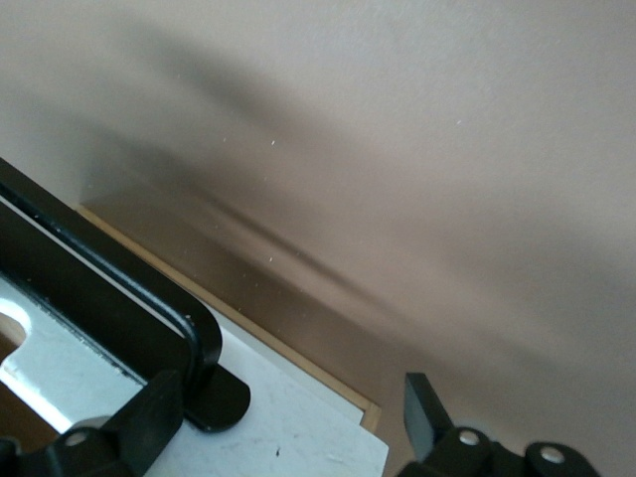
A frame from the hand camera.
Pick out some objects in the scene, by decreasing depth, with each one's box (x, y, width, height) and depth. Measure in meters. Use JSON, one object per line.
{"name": "white board", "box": [0, 279, 388, 198], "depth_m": 0.164}
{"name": "black metal handle", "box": [0, 159, 249, 271], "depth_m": 0.154}

